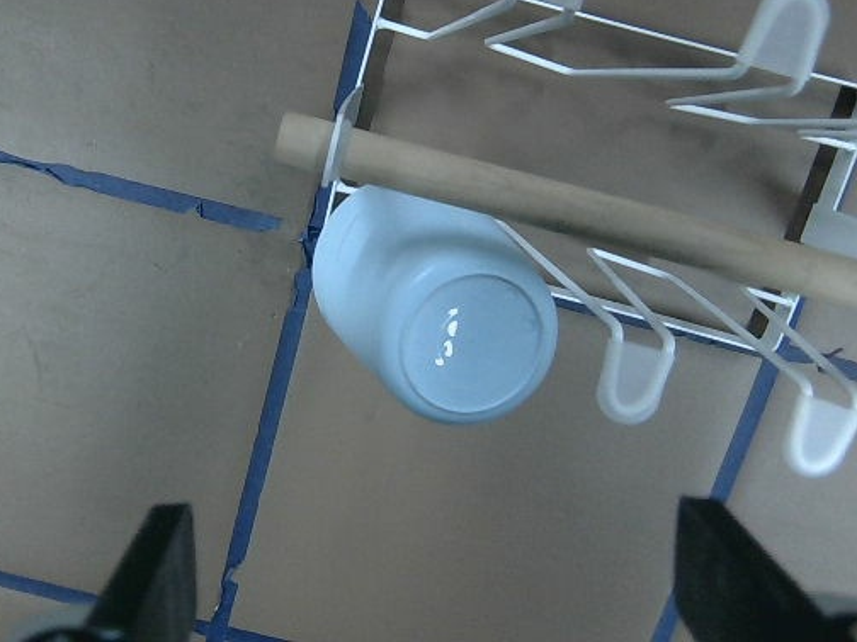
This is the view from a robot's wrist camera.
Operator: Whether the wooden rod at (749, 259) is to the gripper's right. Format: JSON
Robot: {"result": true}
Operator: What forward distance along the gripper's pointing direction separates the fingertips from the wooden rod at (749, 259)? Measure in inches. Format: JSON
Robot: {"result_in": 2.0}
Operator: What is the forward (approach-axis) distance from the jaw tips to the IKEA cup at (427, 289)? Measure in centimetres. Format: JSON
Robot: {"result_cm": 7.3}
